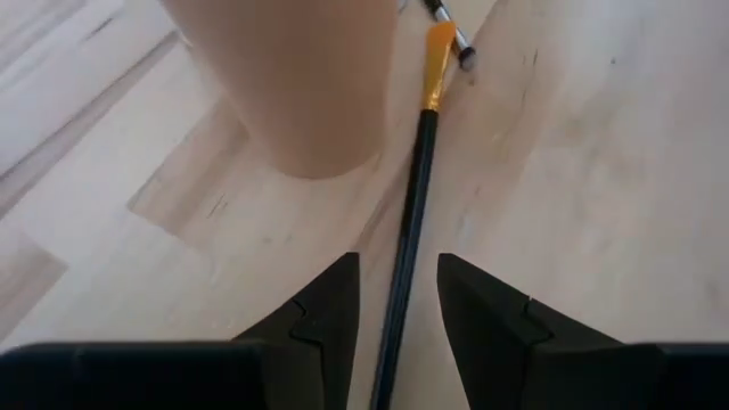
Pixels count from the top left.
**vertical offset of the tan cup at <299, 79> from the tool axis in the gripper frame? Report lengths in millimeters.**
The TCP, moving up or down in the end effector's frame to center on the tan cup at <299, 79>, needs to go 54 millimeters up.

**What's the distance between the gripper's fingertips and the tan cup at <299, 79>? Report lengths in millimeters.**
The gap from the gripper tips to the tan cup at <299, 79> is around 62 millimeters.

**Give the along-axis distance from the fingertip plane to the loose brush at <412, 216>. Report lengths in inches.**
Depth-wise, along the approach, the loose brush at <412, 216> lies in front of the fingers by 1.4 inches.

